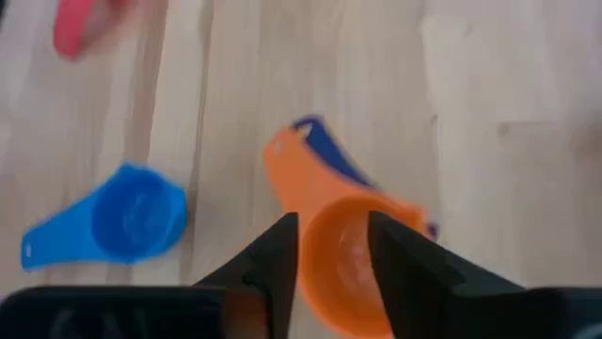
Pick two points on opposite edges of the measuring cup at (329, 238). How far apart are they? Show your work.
Physical size ~ 6.4 cm
Endpoints: (299, 285), (364, 185)
Apparent size = sqrt((364 - 299)**2 + (285 - 185)**2) = 119 px
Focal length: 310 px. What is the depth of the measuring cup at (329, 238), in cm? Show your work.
Depth = focal length * physical size / apparent size = 310 * 6.4 / 119 = 16.7 cm
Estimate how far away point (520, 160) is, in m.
0.218
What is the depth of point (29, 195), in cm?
25.6
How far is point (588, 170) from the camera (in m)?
0.211
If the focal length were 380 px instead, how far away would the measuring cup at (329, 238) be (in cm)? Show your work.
Depth = focal length * physical size / apparent size = 380 * 6.4 / 119 = 20.4 cm
